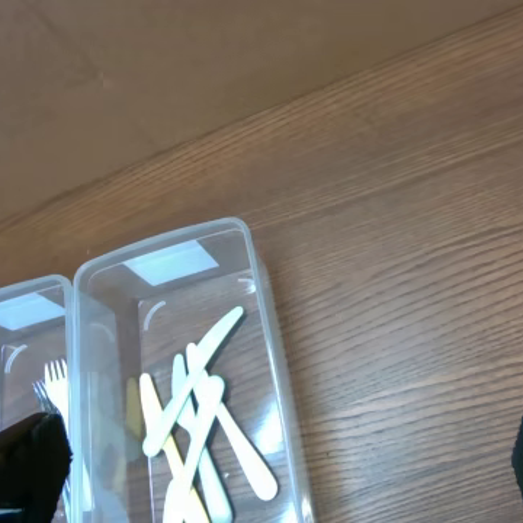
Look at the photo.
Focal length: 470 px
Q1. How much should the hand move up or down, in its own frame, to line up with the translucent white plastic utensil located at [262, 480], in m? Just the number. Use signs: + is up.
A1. -0.295

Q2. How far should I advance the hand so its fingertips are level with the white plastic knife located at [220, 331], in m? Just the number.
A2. 0.348

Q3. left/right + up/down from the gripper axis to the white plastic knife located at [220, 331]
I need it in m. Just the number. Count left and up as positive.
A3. [0.071, -0.204]

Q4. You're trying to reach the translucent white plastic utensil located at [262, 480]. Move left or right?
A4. left

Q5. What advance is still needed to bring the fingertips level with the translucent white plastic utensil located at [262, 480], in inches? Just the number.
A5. 9.4

